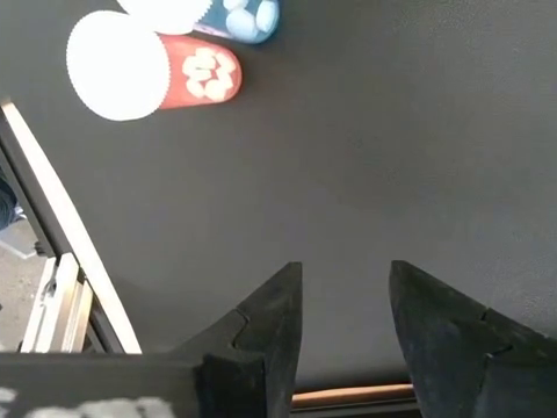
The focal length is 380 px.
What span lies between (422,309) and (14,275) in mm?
1785

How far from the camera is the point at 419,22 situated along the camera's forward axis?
0.129 metres

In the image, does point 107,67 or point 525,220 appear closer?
point 107,67

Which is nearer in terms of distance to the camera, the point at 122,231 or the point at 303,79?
the point at 303,79

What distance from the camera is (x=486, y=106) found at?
130mm

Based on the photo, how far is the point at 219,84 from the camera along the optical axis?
0.480 feet

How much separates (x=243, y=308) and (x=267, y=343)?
1.5 centimetres

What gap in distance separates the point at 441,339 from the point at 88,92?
10.5cm

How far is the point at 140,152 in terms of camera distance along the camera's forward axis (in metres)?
0.180

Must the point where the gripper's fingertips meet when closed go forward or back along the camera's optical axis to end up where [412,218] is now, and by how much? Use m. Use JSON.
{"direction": "forward", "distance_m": 0.043}

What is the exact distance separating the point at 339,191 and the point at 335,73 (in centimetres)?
4.7

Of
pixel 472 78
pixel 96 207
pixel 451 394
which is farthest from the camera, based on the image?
pixel 96 207

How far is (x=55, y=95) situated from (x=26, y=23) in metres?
0.032

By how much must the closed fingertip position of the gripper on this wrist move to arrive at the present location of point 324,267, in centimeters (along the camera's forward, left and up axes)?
(6.1, -0.1, -0.7)

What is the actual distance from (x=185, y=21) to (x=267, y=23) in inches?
2.12

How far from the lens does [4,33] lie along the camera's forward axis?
179mm

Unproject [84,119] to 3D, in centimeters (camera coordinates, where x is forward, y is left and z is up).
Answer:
(18.3, 9.1, 4.2)

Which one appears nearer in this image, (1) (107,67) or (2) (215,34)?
(1) (107,67)

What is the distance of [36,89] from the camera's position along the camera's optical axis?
18.4 cm

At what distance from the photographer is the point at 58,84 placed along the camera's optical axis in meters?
0.180

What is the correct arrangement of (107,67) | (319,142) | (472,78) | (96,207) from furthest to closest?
(96,207) > (319,142) > (472,78) > (107,67)

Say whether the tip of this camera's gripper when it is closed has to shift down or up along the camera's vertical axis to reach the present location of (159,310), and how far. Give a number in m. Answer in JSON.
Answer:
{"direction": "down", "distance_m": 0.035}

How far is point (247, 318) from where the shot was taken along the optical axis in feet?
0.228

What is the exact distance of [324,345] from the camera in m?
0.181

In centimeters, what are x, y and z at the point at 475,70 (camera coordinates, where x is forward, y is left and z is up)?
(12.8, -7.0, 4.9)

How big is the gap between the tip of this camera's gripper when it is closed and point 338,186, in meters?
0.056

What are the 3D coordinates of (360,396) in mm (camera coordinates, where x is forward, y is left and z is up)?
(183, -41, -93)
